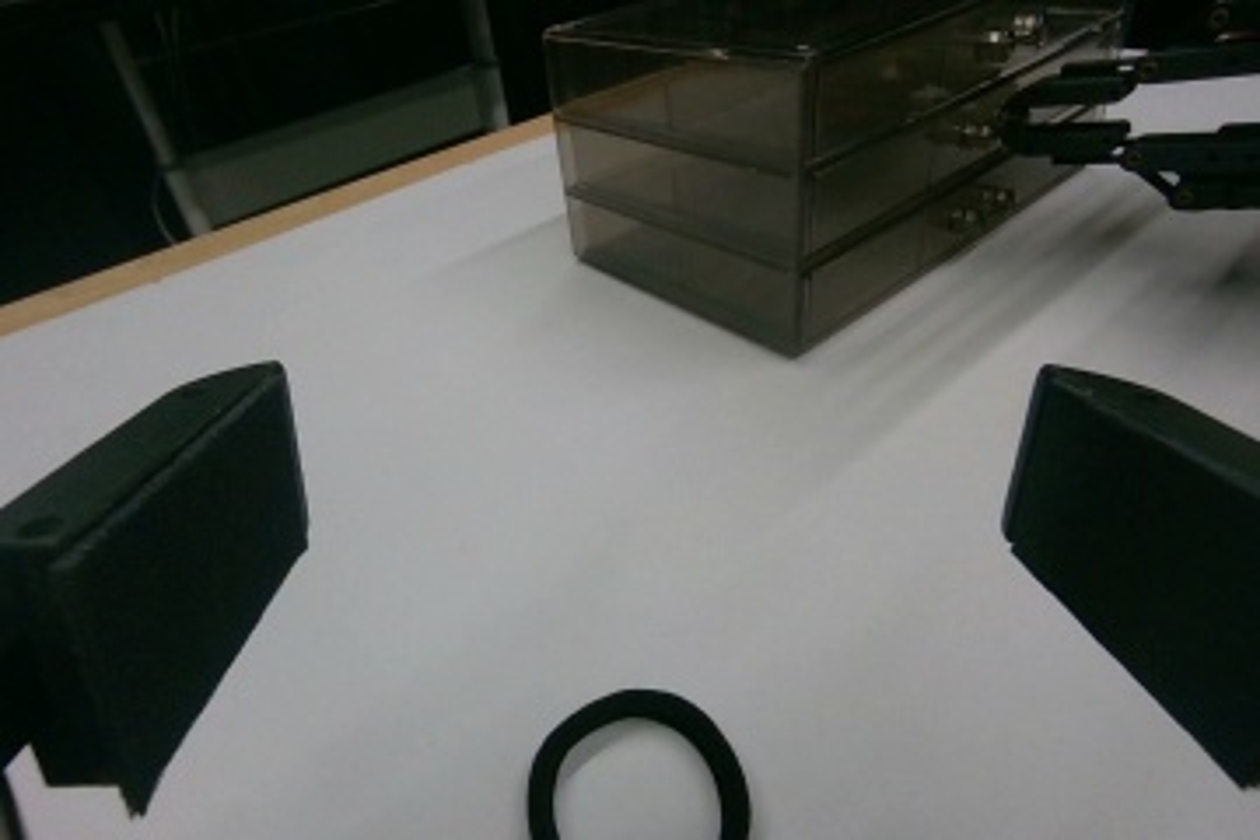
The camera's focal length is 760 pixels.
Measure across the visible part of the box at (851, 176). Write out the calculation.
Physical size ~ 24.1 cm
Edges: (565, 176), (1062, 176)
Size in pixels = 1062 - 565 = 497 px
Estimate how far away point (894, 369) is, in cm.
27.5
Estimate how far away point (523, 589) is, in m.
0.21
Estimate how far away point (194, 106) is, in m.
1.75
